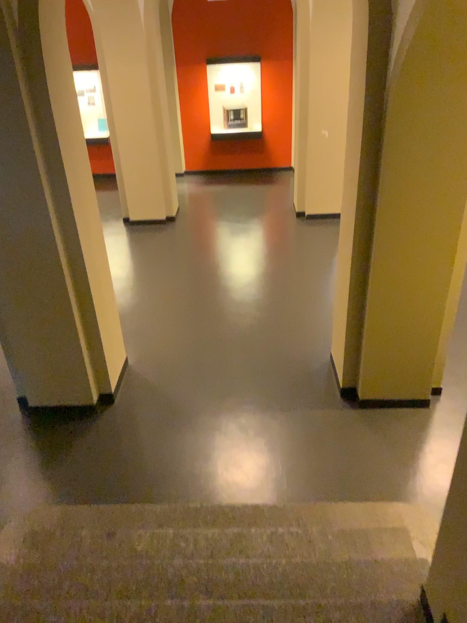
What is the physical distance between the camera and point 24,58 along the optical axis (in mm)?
3031

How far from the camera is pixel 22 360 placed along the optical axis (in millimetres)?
4020

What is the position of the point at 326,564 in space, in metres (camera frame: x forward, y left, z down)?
(2.62, -0.47, 1.31)

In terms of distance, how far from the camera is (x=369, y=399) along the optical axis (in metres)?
4.11

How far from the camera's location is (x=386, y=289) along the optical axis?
3598 millimetres

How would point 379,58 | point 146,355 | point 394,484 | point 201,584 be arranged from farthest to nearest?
point 146,355
point 394,484
point 379,58
point 201,584

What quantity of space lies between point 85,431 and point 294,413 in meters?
1.68

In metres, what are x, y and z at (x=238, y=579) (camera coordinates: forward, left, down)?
(2.53, -0.03, 1.34)

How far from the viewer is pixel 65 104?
3.32 m

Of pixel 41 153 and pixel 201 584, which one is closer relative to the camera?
pixel 201 584

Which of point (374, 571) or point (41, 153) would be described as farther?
point (41, 153)

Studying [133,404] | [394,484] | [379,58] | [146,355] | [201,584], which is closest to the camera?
[201,584]

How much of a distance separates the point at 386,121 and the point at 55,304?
252 cm

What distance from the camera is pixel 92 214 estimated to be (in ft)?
12.9

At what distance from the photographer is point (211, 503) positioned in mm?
3414

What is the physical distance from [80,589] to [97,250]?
240 cm

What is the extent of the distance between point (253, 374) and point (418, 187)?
220 centimetres

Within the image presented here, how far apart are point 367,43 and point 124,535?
3187 millimetres

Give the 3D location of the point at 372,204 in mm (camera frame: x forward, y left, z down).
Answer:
(3521, -947, -680)

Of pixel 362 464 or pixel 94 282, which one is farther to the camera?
pixel 94 282

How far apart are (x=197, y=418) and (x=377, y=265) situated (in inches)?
73.4

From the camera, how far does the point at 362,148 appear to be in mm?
3334

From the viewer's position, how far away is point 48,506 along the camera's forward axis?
350 cm
